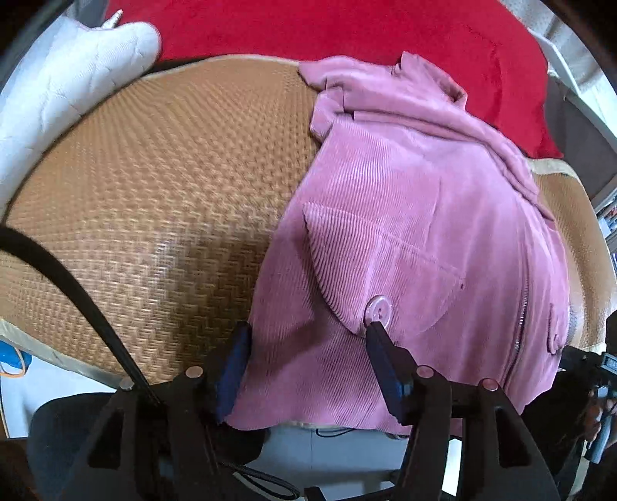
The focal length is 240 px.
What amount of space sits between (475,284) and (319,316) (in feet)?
0.368

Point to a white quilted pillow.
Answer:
(69, 80)

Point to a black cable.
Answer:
(69, 285)

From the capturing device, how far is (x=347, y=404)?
111 mm

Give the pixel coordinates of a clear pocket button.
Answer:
(380, 308)

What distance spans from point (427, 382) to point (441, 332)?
0.081m

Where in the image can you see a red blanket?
[308, 27]

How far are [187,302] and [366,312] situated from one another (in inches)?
4.19

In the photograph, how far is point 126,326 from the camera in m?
0.117

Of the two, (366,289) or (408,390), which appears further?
(366,289)

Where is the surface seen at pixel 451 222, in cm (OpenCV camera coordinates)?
(10.6, -3.0, 14.9)

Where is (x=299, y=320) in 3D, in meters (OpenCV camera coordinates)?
(-0.004, 0.029, 0.117)

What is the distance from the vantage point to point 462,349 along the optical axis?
12.4cm

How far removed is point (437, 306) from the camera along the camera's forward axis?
0.128m

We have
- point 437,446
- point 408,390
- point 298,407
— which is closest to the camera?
point 437,446

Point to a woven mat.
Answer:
[154, 192]

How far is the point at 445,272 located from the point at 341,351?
82 mm

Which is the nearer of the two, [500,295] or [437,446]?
[437,446]

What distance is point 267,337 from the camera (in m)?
0.113

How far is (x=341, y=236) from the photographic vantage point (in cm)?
11.6

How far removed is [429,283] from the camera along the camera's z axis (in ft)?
0.424

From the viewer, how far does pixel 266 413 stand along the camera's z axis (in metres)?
0.108

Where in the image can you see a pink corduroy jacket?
(417,231)
